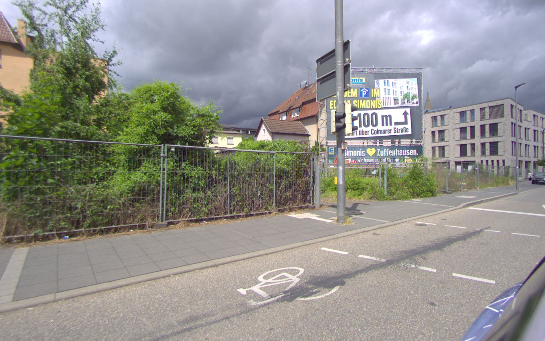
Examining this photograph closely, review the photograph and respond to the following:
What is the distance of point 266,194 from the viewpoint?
883 cm

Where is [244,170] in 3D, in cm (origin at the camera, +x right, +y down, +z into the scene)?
(-75, 10, 860)

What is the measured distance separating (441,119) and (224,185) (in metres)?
67.4

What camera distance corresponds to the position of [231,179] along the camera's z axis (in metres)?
8.21

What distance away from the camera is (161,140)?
7663 mm

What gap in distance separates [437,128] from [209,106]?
6775 cm

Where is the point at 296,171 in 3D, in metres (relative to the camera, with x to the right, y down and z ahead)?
(0.94, 0.13, 9.74)

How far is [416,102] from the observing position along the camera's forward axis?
57.2ft

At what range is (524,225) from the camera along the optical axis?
7550 millimetres

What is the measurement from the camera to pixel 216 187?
26.1ft

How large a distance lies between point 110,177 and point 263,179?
14.4 feet

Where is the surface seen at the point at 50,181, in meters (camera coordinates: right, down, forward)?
(-4.44, 0.28, 5.74)

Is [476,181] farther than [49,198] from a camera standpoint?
Yes

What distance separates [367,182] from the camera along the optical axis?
1415cm

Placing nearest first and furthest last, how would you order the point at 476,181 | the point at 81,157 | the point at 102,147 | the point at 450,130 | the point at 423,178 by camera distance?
the point at 102,147 < the point at 81,157 < the point at 423,178 < the point at 476,181 < the point at 450,130

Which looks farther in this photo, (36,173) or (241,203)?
(241,203)

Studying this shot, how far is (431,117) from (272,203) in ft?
220

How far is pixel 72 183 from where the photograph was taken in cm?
721

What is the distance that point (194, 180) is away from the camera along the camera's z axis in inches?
296

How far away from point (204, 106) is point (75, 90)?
11.8 feet

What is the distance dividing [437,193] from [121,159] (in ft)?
49.3

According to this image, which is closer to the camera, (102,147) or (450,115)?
(102,147)

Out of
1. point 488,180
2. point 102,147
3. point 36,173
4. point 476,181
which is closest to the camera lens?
point 36,173
